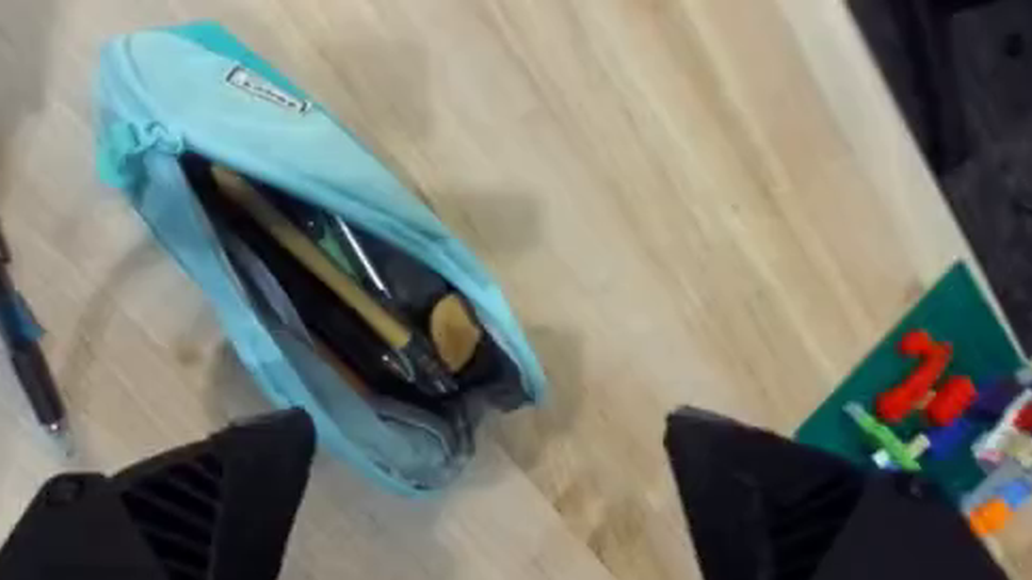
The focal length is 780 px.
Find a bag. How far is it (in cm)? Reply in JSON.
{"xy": [231, 158], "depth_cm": 27.2}
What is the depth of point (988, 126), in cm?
153.4
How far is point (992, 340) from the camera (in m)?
0.513
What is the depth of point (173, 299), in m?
0.369
